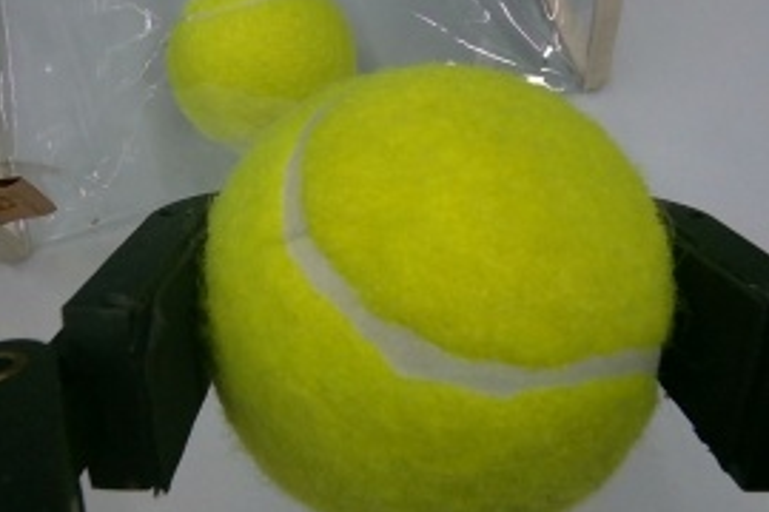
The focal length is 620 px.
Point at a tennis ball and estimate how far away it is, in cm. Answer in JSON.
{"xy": [442, 291], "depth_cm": 6.5}
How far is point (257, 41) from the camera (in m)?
0.190
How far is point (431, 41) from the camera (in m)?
0.267
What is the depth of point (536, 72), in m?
0.266
